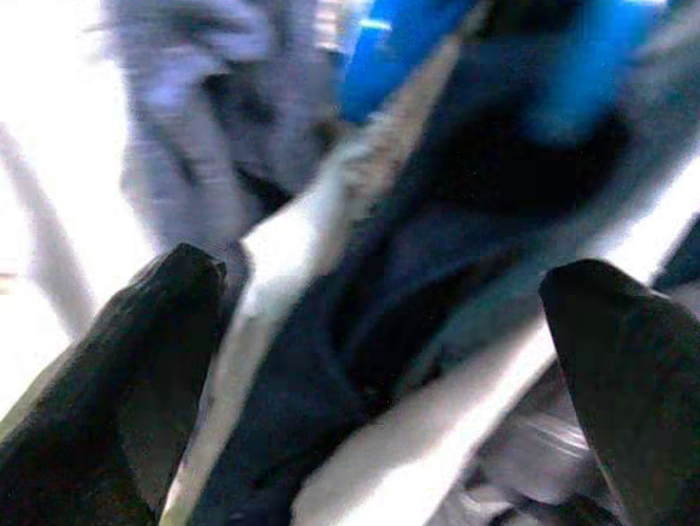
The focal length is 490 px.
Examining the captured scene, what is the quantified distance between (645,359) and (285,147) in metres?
0.122

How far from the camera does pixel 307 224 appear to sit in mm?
203

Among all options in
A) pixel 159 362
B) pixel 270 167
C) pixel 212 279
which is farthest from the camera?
pixel 270 167

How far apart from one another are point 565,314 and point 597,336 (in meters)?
0.011

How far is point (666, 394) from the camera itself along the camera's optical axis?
6.6cm

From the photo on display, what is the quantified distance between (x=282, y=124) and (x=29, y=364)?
16.9cm

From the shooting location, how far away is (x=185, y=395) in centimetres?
8.4

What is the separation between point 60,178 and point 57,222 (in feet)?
0.061

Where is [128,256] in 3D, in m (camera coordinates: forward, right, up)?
(0.229, -0.105, 0.003)

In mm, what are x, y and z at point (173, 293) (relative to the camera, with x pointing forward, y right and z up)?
(74, -27, -5)

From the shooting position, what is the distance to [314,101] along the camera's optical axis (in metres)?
0.145

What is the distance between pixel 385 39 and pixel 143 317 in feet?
0.220

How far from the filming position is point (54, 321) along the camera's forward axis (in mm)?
211

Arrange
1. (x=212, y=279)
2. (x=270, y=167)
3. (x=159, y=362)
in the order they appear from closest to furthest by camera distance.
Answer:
(x=159, y=362) < (x=212, y=279) < (x=270, y=167)

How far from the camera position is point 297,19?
0.120 meters

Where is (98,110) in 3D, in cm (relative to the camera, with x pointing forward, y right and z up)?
(21.8, -11.5, 7.0)

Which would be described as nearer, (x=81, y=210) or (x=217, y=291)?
(x=217, y=291)

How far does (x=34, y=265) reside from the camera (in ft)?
0.645

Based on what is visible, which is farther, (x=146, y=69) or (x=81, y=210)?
(x=81, y=210)

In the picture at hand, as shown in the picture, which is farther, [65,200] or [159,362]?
[65,200]

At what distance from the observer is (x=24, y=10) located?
0.605 ft

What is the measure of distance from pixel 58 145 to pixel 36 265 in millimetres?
52

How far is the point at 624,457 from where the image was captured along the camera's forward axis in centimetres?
7.6
